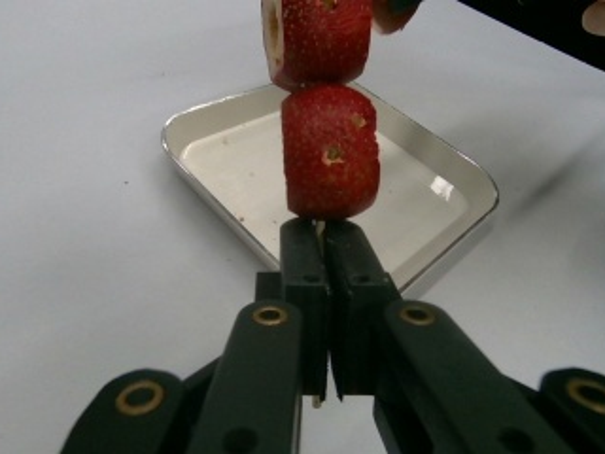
**Report the depth value at the surface at (537,309).**
21.1 cm

**What distance is the surface at (316,197) from the camera at?**
9.4 cm

**camera distance: the surface at (511,87) less than the surface at (19,152)? Write 1 for yes and 0 for no.**
0

**depth check: the surface at (99,364) vs the surface at (363,375), which is farther**
the surface at (99,364)

**Less than 8.1 cm between the lens and the surface at (0,165)? Write 1 for yes and 0 for no.**
0

